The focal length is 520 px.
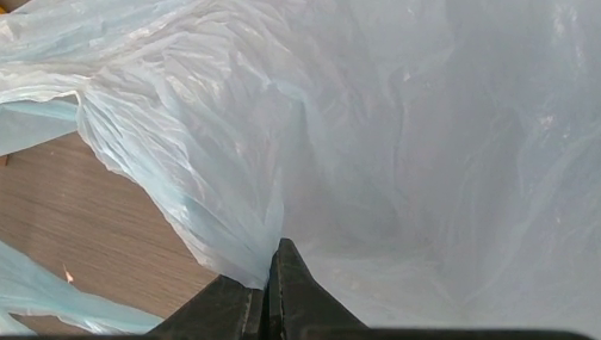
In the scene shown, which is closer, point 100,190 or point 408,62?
point 408,62

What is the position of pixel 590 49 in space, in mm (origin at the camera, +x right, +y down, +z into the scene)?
(139, -57, 254)

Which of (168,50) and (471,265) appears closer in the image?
(168,50)

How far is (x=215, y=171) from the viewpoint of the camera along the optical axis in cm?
11.7

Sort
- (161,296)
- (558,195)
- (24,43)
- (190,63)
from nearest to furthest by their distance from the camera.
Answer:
1. (190,63)
2. (24,43)
3. (558,195)
4. (161,296)

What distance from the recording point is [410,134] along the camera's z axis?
216 mm

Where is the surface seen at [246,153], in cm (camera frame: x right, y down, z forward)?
(-1.3, -0.4, 12.5)

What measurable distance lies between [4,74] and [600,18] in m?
0.255

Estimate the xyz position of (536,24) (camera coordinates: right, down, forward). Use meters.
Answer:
(0.109, -0.067, 0.245)

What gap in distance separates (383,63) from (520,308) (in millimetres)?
155

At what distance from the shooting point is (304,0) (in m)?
0.165

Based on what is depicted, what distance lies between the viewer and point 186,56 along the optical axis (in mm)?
132

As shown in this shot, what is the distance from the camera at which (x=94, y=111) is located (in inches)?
4.82

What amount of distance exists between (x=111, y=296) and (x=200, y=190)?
1.360 feet

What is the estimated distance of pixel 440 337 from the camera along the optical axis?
35mm

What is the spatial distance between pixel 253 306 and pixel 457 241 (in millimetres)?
176

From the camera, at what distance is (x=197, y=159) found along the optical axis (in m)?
0.116

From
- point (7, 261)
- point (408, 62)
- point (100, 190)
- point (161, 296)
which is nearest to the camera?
point (408, 62)

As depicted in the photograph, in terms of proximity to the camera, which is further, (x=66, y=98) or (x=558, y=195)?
(x=558, y=195)

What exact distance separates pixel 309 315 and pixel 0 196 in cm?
57.3

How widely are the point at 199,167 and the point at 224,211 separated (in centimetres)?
1.1

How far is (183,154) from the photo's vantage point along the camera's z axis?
11.5 centimetres

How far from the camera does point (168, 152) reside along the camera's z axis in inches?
4.53
